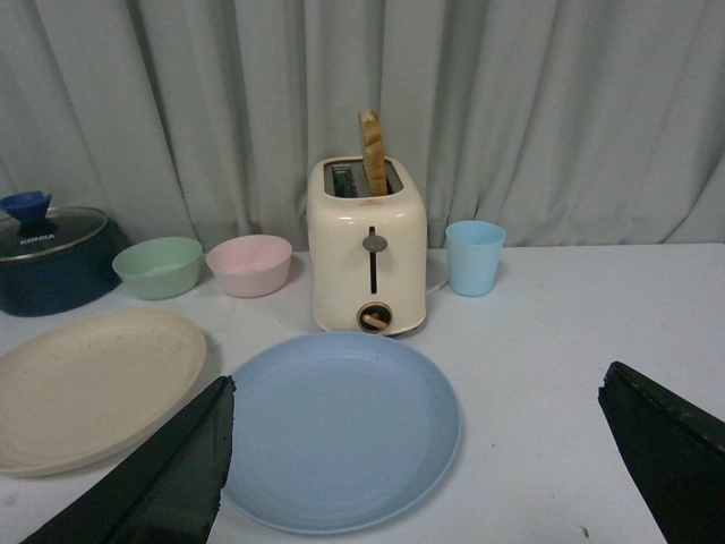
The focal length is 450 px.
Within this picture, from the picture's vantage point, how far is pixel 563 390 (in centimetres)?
45.8

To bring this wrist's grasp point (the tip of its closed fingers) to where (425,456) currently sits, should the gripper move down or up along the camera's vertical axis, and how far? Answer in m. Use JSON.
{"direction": "down", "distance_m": 0.128}

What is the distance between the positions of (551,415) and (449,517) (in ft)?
0.496

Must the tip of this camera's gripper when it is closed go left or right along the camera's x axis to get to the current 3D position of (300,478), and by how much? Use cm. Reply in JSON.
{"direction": "left", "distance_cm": 5.9}

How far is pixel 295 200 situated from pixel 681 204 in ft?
1.951

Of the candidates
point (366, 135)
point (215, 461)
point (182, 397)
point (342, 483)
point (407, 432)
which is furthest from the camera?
point (366, 135)

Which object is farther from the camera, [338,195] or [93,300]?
[93,300]

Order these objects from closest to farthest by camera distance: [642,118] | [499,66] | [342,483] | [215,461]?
1. [215,461]
2. [342,483]
3. [499,66]
4. [642,118]

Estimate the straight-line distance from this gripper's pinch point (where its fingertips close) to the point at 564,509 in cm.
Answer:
32.7

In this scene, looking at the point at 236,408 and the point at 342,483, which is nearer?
the point at 342,483

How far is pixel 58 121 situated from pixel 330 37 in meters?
0.384

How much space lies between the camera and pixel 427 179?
2.148 ft

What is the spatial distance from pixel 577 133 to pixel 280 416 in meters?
0.543

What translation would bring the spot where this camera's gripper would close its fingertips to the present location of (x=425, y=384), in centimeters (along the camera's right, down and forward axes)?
(5.3, 8.3, 34.4)

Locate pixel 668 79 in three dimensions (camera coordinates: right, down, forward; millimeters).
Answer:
(398, -258, 582)

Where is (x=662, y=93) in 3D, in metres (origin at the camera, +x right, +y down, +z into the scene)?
(0.396, -0.244, 0.591)

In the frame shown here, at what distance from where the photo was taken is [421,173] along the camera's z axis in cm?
63.0

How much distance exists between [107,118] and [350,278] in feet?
1.330

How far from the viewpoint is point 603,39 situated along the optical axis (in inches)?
21.96

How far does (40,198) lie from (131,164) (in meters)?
0.122

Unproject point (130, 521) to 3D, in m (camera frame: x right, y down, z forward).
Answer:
(-0.036, 0.038, 0.069)

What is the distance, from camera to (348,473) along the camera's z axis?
1.217ft

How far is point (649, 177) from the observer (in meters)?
0.664

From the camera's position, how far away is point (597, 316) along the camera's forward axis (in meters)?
0.567

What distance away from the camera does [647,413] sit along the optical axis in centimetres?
8.3

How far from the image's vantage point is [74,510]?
68 mm

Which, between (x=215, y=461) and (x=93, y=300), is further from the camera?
(x=93, y=300)
